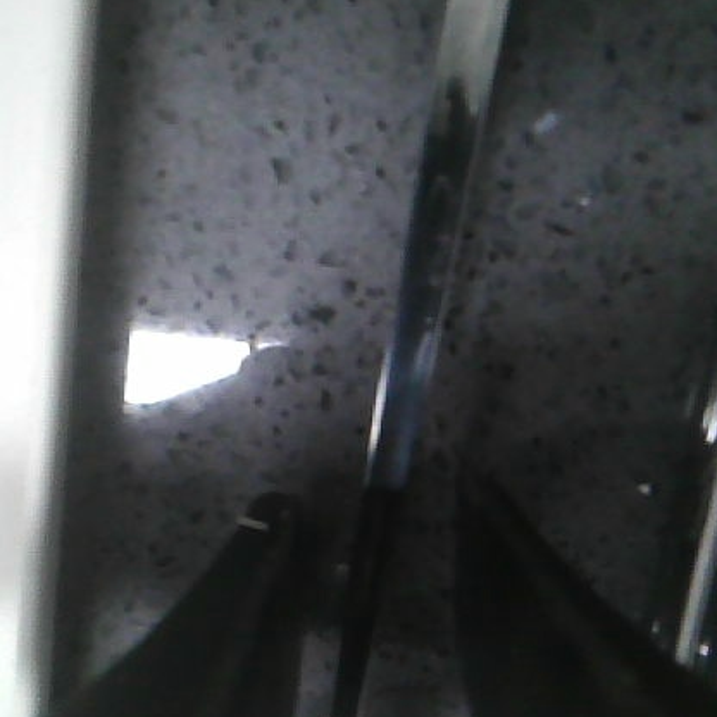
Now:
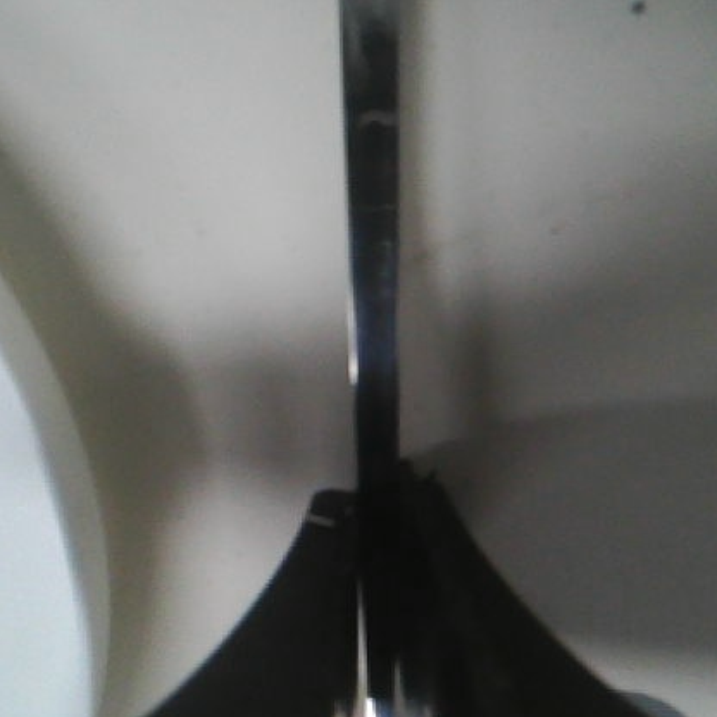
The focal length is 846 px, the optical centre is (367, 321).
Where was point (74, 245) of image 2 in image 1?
out of view
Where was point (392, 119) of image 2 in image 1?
moved
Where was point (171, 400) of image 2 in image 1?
out of view
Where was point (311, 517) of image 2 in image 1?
on the gripper
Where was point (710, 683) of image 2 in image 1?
out of view
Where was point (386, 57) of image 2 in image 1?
moved
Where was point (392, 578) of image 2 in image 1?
on the gripper
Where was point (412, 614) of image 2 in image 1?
on the gripper
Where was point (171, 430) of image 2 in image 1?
out of view
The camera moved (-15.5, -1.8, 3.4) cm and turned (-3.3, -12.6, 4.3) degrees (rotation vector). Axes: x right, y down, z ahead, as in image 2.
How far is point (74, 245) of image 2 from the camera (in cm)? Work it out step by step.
In image 1: out of view, so can't triangulate
Estimated depth ≈ 12.6 cm
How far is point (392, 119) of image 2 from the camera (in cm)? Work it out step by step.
In image 1: it moved, so can't triangulate
Estimated depth ≈ 11.1 cm
